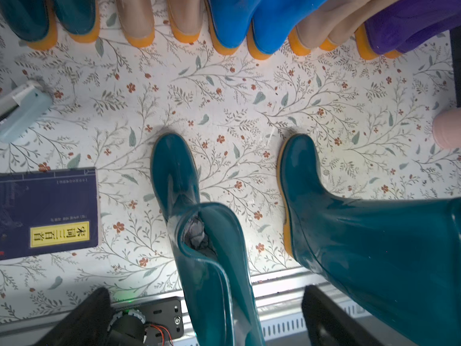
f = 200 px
The estimated depth of the blue boot at (x=405, y=254) from the camera is 21.9 centimetres.
Along the gripper's pointing direction, the dark blue book at (x=36, y=210) lies ahead of the fingertips by 22.2 centimetres.
Measured left/right from the fingertips, the blue boot at (x=405, y=254) sits 21.7 centimetres right.
The dark blue book at (x=36, y=210) is positioned to the gripper's left.
